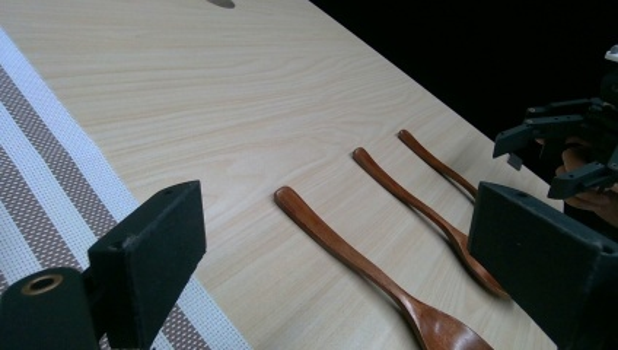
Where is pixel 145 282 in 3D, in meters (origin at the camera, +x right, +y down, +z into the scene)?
(-0.033, 0.022, 0.064)

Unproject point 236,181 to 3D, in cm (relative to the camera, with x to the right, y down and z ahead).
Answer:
(-4.9, 0.4, 21.5)

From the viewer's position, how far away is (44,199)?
6.08 inches

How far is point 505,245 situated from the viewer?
3.26 inches

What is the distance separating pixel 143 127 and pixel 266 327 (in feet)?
0.499

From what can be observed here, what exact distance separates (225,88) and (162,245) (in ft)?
0.787

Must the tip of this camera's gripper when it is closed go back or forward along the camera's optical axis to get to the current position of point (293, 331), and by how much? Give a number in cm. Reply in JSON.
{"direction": "forward", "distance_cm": 4.7}

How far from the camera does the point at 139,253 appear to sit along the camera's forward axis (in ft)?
0.202

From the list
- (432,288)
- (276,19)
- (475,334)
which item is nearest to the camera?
(475,334)

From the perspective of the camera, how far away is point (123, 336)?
0.206ft

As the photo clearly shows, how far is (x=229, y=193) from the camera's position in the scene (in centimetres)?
20.5

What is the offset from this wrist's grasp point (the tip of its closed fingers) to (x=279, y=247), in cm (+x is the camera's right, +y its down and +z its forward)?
(-2.8, 3.6, 7.9)

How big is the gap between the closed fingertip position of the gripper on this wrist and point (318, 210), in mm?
117

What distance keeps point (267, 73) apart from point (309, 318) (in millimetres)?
256

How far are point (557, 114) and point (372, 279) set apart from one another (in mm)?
272

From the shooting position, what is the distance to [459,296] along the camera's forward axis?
228mm

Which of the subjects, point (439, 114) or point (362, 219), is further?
point (439, 114)

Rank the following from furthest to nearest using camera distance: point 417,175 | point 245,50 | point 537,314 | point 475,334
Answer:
1. point 245,50
2. point 417,175
3. point 475,334
4. point 537,314

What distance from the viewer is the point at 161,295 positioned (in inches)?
2.78

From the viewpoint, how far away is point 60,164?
170mm

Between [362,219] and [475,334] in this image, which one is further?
[362,219]

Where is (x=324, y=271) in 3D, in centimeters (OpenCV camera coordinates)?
(0.9, 5.9, 19.4)

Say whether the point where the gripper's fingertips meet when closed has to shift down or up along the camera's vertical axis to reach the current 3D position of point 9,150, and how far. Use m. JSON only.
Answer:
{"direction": "up", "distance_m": 0.020}

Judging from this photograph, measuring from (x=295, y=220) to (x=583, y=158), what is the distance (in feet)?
0.994

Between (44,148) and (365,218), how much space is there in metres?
0.207

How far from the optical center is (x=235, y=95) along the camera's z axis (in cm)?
28.6

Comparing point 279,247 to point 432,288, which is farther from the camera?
point 432,288
